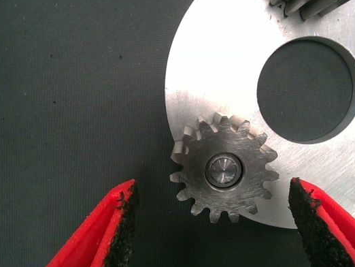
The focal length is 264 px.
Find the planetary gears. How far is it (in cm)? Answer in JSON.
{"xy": [222, 176], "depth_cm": 9.8}
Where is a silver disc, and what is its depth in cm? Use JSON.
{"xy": [210, 82], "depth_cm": 12.1}
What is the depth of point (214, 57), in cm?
11.9
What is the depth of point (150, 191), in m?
0.13
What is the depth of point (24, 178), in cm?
13.2
